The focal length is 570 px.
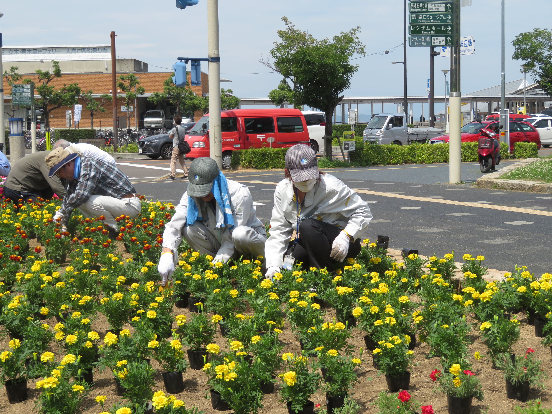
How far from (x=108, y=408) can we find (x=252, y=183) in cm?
1170

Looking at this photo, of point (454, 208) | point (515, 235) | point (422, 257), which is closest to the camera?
point (422, 257)

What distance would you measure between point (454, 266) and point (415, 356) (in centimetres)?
141

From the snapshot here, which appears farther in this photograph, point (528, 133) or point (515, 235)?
point (528, 133)

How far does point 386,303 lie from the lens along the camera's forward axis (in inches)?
138

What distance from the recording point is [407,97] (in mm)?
46656

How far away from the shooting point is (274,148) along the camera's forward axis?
19109 millimetres

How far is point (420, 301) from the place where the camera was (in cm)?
379

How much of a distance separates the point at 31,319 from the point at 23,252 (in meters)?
2.60

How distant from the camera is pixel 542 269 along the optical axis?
5.01m

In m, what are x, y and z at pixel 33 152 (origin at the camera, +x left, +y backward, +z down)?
(3.33, -7.79, -0.74)

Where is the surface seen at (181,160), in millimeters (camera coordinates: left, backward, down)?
(2742, -16484, -1354)

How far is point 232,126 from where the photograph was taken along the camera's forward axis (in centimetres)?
2002

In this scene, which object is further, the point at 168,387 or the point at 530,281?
the point at 530,281

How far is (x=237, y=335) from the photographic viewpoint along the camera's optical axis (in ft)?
10.1

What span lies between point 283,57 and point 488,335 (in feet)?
58.8

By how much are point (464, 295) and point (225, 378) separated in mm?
2000

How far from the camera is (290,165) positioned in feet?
13.3

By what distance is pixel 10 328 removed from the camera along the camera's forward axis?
346cm

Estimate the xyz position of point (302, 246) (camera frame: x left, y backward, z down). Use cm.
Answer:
(-21, -447, 31)

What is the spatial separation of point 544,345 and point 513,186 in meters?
9.12

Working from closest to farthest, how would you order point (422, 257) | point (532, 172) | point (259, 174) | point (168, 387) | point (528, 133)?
1. point (168, 387)
2. point (422, 257)
3. point (532, 172)
4. point (259, 174)
5. point (528, 133)

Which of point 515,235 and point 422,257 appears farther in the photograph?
point 515,235
